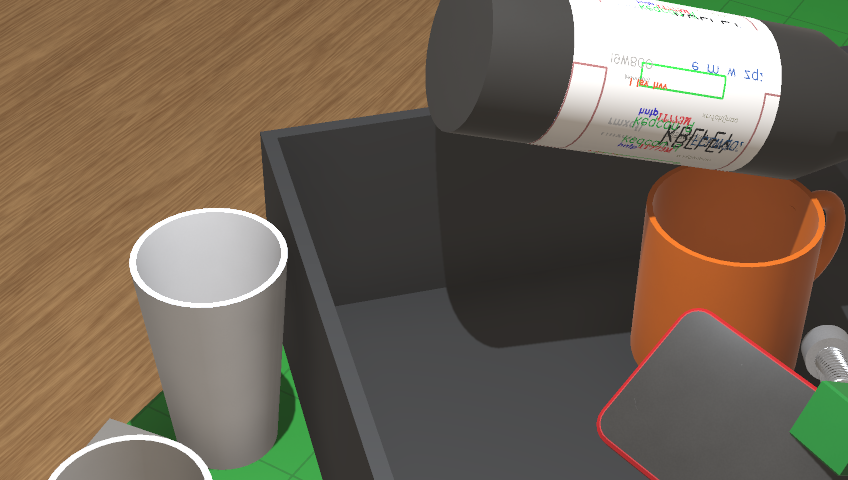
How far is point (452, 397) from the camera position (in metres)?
0.798

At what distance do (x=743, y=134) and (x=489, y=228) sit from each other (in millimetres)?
168

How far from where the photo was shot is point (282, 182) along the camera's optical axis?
0.745m

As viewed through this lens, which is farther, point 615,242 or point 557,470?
point 615,242

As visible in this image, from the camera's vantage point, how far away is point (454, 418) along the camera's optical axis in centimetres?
78.6

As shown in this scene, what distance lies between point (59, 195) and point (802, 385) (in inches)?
75.82

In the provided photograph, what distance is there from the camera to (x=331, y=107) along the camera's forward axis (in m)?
2.621

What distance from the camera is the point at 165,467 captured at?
0.654m

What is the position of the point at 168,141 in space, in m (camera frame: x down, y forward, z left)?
(-0.161, 2.541, 0.417)

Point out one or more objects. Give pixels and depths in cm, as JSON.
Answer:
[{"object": "bolt", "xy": [826, 353], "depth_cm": 77.0}]

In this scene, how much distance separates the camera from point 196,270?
751 mm

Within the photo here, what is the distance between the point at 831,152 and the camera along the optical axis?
2.483 ft

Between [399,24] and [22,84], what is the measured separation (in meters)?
0.676

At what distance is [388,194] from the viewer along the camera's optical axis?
2.674 ft

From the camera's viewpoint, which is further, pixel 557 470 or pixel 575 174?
pixel 575 174

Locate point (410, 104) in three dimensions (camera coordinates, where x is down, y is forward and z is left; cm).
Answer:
(-22.9, 262.9, 2.3)

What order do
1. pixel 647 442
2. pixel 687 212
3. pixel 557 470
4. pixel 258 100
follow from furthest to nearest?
1. pixel 258 100
2. pixel 687 212
3. pixel 557 470
4. pixel 647 442

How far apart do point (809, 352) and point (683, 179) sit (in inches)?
4.27
